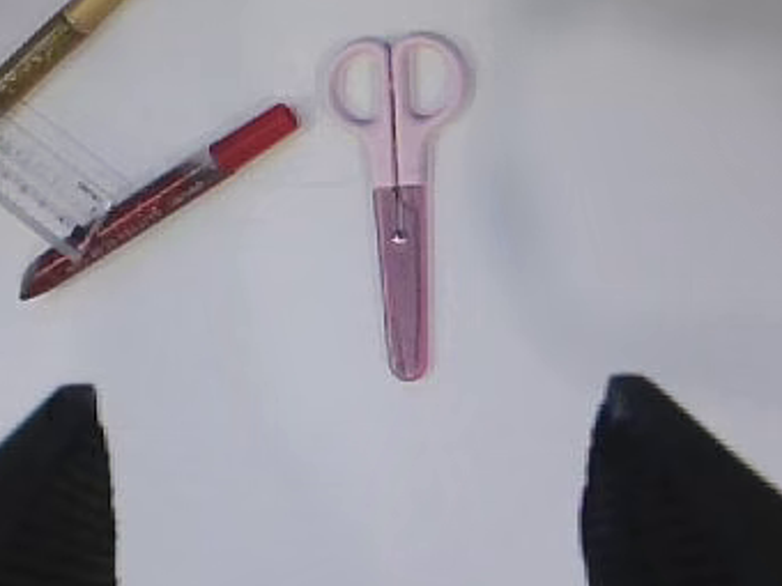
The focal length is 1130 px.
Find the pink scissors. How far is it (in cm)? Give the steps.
Position in the image: (396, 127)
Edge pixels: (399, 40), (399, 378)
Size in pixels = 378 - 40 = 338 px
Actual size ~ 12.2 cm
Distance = focal length * actual size / size in pixels = 1130 * 12.2 / 338 = 40.8 cm
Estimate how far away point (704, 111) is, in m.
0.375
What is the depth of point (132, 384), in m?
0.441
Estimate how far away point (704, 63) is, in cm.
37.6
